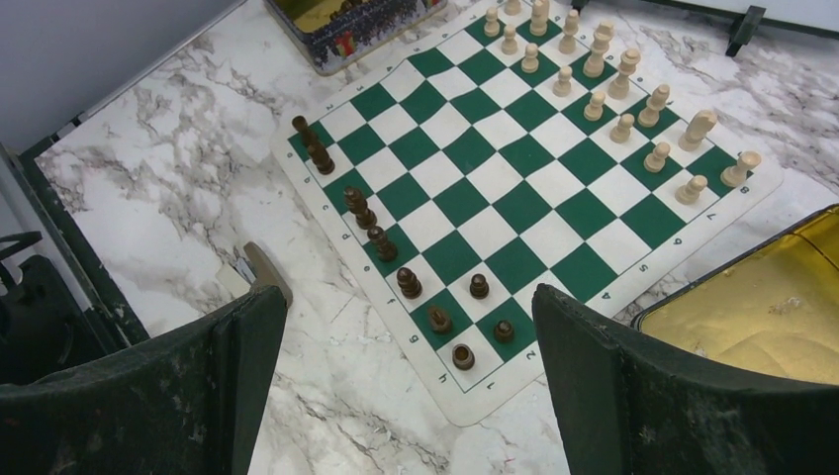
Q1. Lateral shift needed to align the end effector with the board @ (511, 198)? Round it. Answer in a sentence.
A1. I need to move sideways to line up with the board @ (511, 198), and the move is 8 cm to the right.

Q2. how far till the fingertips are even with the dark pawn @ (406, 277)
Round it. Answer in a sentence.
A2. The approach depth from the fingertips to the dark pawn @ (406, 277) is about 10 cm.

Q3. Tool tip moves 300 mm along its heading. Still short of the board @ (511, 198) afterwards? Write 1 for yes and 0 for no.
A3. 0

